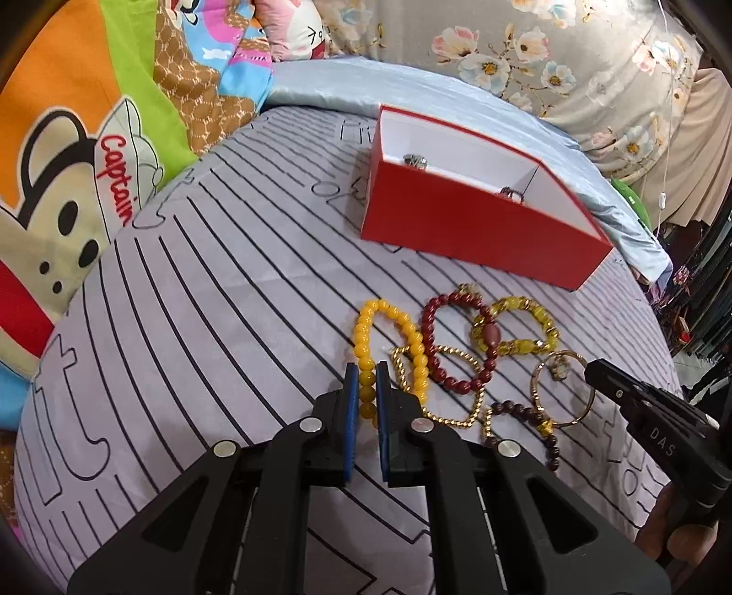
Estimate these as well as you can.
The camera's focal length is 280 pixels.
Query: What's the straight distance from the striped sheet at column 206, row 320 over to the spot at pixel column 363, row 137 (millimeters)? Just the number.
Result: 328
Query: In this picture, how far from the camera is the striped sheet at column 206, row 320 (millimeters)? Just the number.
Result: 139
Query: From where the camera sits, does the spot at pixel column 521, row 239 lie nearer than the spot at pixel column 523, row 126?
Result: Yep.
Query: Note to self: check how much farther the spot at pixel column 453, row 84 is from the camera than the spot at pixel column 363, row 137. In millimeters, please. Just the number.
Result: 502
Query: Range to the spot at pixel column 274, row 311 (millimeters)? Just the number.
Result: 153
